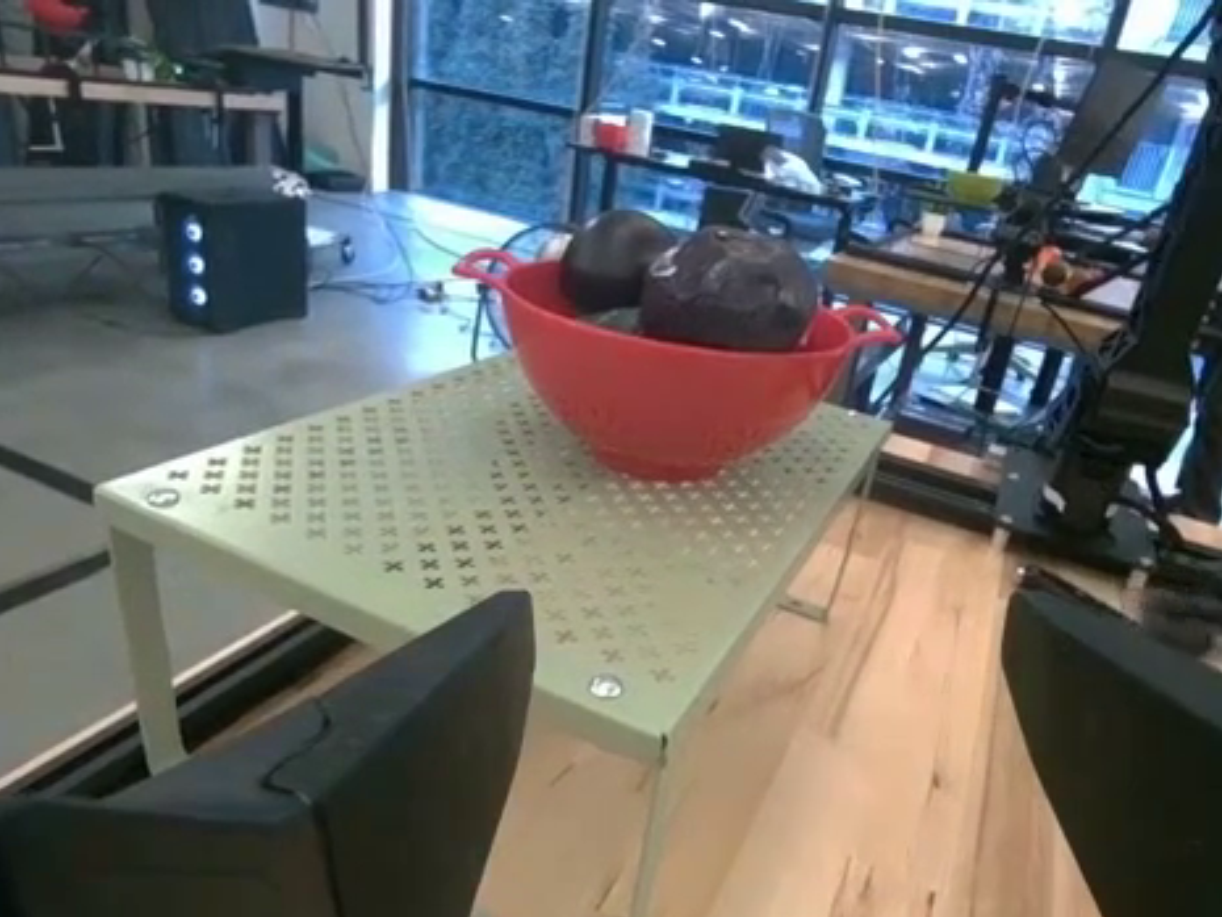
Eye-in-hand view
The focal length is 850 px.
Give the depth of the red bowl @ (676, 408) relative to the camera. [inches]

12.4 inches

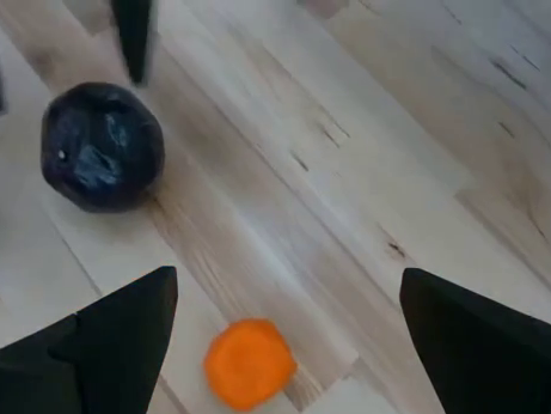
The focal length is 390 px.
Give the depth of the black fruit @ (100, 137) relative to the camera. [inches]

7.0 inches

